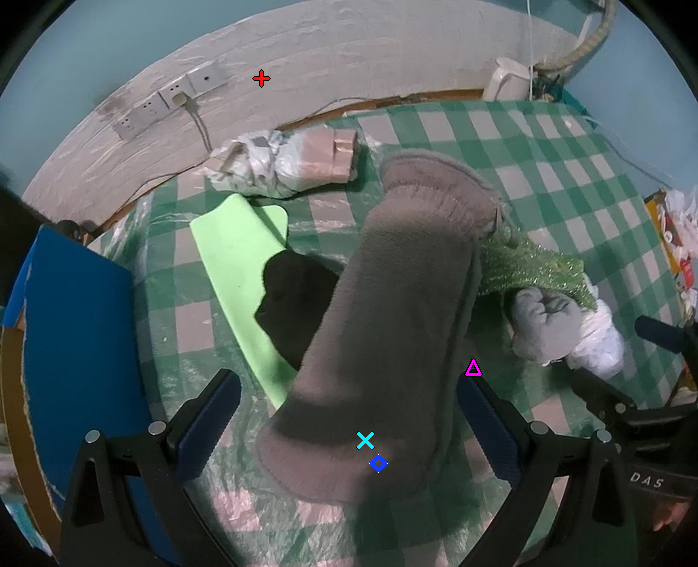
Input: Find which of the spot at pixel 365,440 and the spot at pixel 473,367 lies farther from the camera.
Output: the spot at pixel 473,367
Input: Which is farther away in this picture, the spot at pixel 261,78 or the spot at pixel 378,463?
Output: the spot at pixel 261,78
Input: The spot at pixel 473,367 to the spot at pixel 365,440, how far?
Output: about 9.7 centimetres
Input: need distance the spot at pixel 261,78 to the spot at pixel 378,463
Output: about 79.7 centimetres
